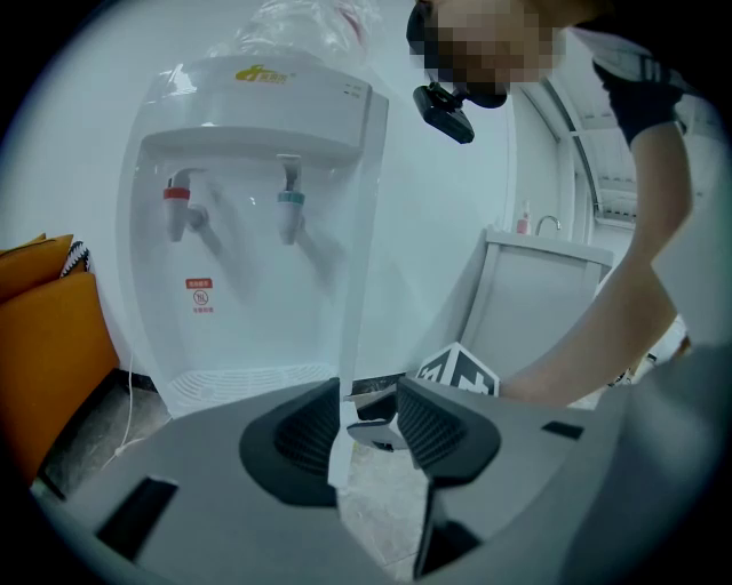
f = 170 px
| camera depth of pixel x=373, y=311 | 0.596 metres |
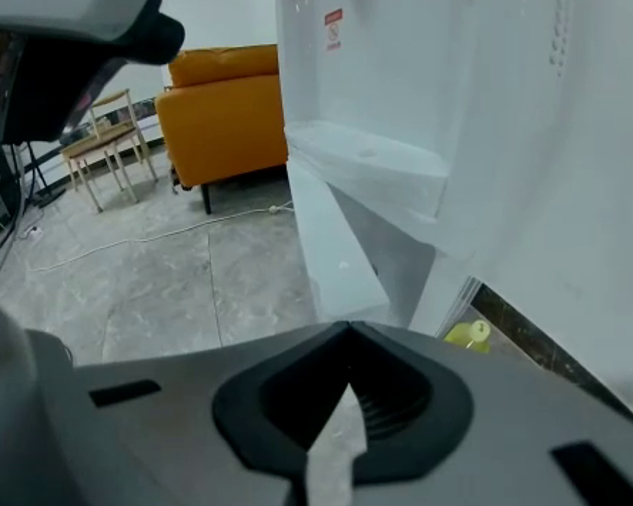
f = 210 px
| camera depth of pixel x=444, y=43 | 0.084 metres |
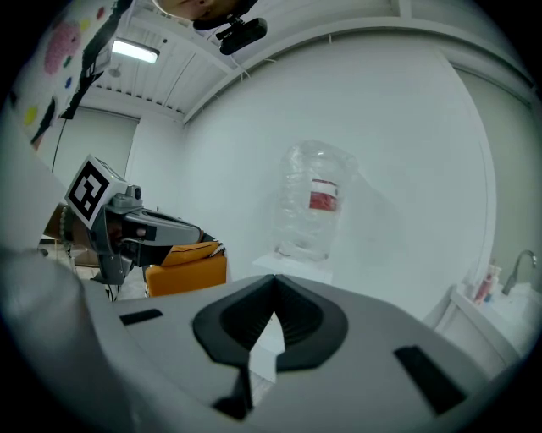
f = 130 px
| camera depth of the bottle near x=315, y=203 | 0.406 metres |
